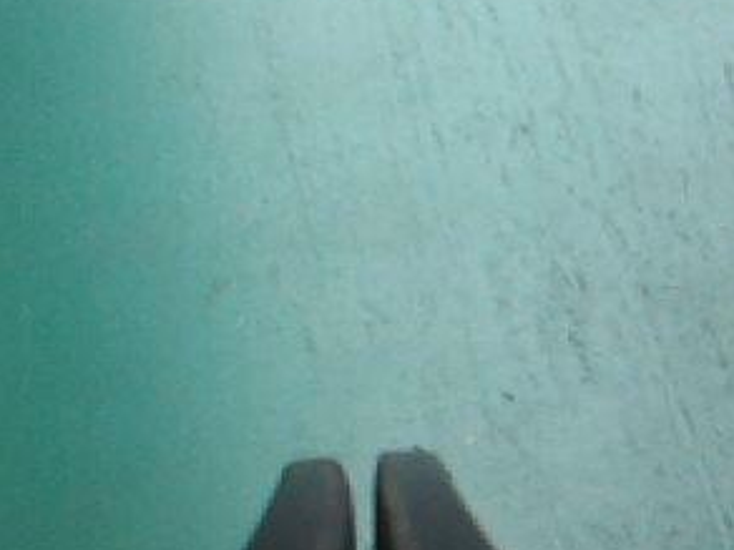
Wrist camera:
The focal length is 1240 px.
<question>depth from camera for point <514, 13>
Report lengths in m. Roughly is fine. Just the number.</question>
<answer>0.43</answer>
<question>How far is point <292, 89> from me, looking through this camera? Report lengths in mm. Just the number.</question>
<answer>413</answer>
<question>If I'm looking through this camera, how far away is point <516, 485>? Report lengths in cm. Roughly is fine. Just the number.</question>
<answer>34</answer>
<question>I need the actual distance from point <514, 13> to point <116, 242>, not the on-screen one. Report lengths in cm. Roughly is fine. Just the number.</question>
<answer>16</answer>
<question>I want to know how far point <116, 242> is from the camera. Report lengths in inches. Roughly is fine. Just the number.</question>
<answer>15</answer>
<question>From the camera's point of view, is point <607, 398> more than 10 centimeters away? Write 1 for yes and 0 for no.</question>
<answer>1</answer>
